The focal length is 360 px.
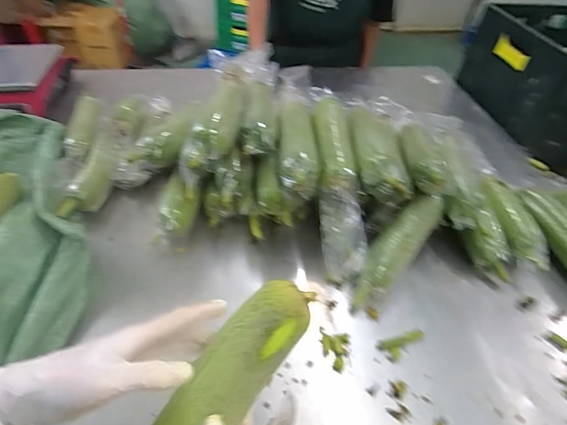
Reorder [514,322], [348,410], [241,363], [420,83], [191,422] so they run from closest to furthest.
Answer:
[191,422] < [241,363] < [348,410] < [514,322] < [420,83]

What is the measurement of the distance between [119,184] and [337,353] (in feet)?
1.629

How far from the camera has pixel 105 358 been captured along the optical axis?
0.857ft

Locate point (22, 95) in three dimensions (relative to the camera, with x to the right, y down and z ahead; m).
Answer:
(-0.608, -0.274, 0.819)

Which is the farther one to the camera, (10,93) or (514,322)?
(10,93)

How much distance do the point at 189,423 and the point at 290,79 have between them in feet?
2.184

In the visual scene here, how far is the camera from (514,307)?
1.905 ft

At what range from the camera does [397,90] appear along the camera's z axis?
3.714 ft

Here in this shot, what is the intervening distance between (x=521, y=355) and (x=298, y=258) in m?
0.355

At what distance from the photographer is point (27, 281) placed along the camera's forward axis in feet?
1.683

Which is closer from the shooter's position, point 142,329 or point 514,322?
point 142,329

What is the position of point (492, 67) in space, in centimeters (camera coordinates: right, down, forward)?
(57.1, -39.9, 99.1)

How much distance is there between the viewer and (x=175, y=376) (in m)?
0.261

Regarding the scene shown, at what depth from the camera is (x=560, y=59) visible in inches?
31.82

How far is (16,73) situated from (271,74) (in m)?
0.608

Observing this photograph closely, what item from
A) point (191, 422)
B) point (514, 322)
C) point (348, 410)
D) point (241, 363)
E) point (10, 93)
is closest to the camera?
point (191, 422)

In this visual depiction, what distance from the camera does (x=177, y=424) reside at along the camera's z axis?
0.877ft

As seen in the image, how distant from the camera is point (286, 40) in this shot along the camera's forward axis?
123.7 centimetres

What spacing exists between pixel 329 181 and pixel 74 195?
438 millimetres

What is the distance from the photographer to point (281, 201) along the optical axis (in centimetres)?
58.6

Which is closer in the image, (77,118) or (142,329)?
(142,329)

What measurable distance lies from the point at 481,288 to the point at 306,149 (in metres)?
0.375

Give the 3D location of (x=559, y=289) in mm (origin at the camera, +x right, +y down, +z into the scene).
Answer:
(450, 125, 597)
